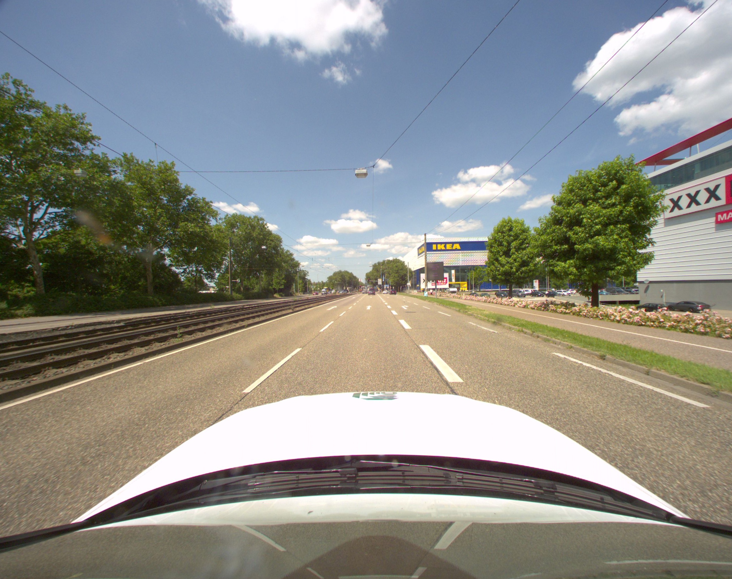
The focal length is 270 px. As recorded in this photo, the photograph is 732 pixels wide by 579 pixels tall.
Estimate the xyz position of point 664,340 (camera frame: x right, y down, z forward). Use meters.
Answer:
(7.51, 1.33, 7.02)

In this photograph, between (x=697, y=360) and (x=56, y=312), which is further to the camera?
(x=56, y=312)

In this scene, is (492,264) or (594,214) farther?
(492,264)

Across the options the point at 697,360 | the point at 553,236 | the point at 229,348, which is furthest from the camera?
the point at 553,236

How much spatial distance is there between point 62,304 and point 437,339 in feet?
95.4

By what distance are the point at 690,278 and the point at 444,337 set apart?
67354mm

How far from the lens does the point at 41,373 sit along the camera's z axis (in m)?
5.34

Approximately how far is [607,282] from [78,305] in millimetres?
37000

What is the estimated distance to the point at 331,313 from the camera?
17345 millimetres

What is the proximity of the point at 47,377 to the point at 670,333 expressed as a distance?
591 inches

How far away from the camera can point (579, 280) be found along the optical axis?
14.4 meters

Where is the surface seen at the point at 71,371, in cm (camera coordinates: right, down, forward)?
(-536, 147, 490)

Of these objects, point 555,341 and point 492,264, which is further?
point 492,264

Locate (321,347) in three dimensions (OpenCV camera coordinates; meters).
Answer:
(-1.30, 1.56, 7.24)

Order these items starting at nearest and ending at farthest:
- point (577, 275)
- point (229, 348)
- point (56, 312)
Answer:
point (229, 348), point (577, 275), point (56, 312)

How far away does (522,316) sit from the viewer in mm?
13527

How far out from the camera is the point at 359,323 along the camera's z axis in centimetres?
1218

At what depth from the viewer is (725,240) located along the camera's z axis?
43360mm

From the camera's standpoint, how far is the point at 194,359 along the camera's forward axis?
6186 mm

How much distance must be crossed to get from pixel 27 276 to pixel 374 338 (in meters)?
30.8

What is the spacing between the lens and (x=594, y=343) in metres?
6.56

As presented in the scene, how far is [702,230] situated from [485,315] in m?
60.9

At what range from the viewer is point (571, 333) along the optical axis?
26.3 ft
